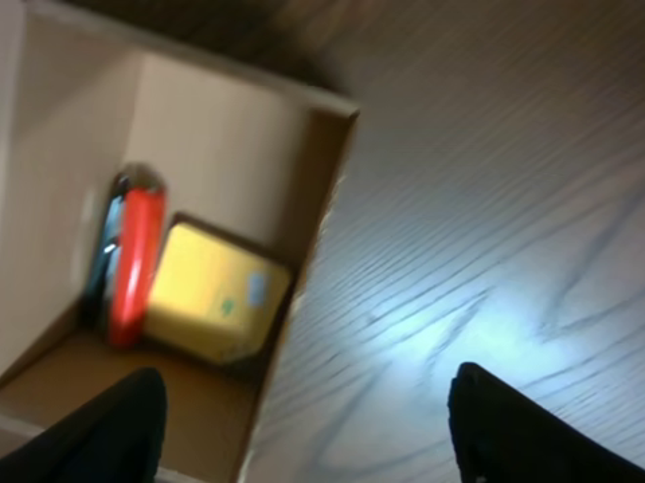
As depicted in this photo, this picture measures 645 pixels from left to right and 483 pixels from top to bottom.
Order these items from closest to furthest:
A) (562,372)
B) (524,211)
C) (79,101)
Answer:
1. (79,101)
2. (524,211)
3. (562,372)

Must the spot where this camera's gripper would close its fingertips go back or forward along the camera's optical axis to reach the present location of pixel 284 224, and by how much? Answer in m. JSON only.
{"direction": "forward", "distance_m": 0.180}

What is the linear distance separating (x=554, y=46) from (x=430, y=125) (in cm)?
7.7

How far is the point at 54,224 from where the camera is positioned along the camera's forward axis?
221mm

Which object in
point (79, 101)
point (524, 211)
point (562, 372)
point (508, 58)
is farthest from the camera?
point (562, 372)

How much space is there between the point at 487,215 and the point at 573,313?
86mm

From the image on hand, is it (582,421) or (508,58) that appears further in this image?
(582,421)

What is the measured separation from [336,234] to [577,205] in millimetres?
144

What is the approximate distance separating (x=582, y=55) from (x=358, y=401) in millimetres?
253

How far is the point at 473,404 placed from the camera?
0.278 ft

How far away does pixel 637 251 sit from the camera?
27.0 centimetres

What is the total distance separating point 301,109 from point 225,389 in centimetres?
18.0

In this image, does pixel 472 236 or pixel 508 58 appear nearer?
pixel 508 58

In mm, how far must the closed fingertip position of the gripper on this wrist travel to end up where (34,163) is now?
175

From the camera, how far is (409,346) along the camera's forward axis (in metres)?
0.293

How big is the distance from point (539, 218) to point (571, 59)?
90 millimetres

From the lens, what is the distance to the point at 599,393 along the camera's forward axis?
0.294 meters

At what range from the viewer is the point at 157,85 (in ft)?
0.843

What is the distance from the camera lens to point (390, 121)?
25.8cm

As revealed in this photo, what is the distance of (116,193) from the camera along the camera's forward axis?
265mm

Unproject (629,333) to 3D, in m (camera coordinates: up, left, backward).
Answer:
(-0.058, -0.194, -0.283)

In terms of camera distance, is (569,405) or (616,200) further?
(569,405)

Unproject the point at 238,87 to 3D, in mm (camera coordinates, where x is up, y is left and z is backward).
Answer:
(91, 50, -256)

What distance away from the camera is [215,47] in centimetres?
25.2

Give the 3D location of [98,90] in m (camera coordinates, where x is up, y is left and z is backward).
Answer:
(0.079, 0.117, -0.220)

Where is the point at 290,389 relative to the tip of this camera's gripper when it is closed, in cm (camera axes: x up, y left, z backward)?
(-7.0, 1.8, -21.1)

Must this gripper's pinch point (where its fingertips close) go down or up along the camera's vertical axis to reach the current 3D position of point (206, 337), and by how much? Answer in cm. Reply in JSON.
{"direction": "down", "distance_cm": 2.8}
